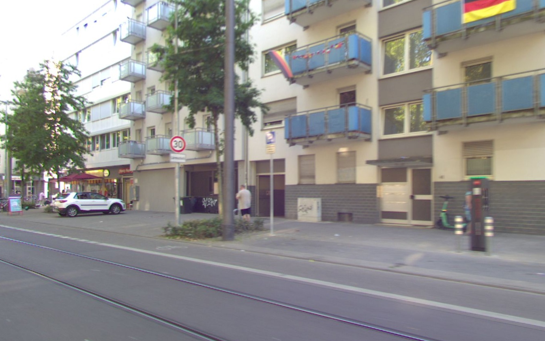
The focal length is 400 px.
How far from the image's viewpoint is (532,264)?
807cm

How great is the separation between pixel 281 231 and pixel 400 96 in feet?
22.8

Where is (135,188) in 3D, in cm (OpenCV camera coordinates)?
(-1004, 132, 2998)

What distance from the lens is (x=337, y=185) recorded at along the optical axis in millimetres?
17652

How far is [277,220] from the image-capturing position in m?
19.9

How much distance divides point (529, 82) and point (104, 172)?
33.3m

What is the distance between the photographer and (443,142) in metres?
14.5

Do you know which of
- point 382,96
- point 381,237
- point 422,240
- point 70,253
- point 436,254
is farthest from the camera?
point 382,96

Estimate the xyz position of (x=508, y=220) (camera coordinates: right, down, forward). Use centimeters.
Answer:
(764, 156, 1283)

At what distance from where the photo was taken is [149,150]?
26263mm

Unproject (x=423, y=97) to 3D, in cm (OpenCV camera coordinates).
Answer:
(574, -268, 1526)

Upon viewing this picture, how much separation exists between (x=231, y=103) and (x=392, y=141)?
22.8 ft

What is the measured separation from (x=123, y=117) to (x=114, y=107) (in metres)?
5.38

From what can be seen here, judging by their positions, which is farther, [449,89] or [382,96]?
[382,96]

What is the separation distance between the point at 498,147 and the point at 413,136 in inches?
120

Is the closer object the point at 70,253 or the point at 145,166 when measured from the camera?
the point at 70,253

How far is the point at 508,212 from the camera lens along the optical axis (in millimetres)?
12867

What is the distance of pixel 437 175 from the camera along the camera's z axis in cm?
1461

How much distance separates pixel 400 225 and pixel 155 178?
18572 mm

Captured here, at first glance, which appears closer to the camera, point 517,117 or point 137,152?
point 517,117

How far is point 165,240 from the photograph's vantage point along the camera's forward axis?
13.5m

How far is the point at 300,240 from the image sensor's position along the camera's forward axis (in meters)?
12.6

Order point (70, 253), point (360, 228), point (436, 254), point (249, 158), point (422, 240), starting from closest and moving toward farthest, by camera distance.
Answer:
point (436, 254), point (70, 253), point (422, 240), point (360, 228), point (249, 158)
